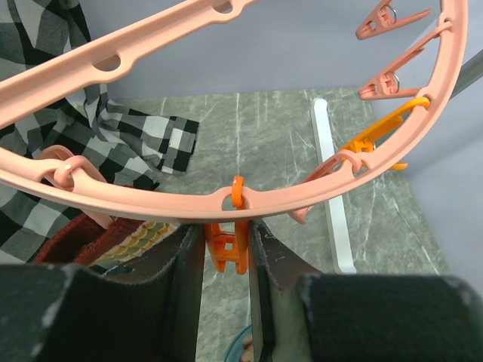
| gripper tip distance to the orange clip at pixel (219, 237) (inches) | 0.5 |
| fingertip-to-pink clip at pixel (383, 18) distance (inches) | 9.0 |
